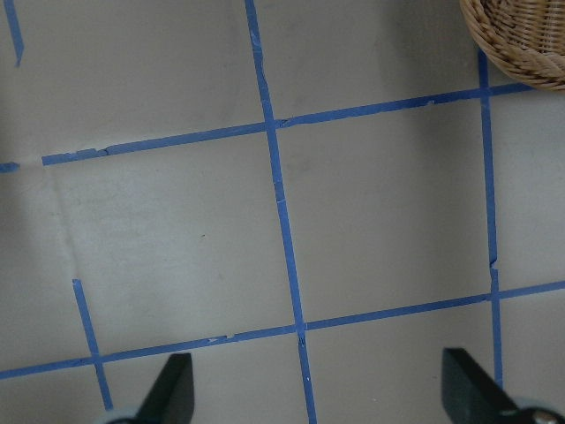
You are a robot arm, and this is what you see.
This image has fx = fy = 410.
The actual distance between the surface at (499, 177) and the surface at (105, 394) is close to 53 centimetres.
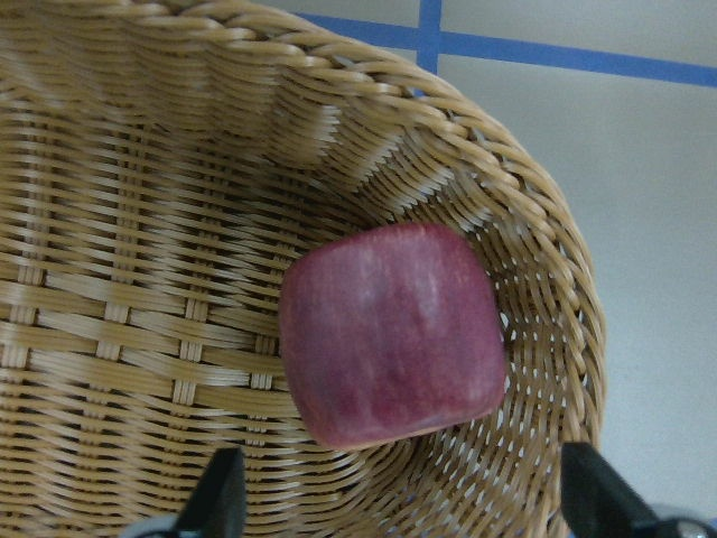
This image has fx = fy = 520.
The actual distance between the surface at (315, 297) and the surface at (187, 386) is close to 9 centimetres.
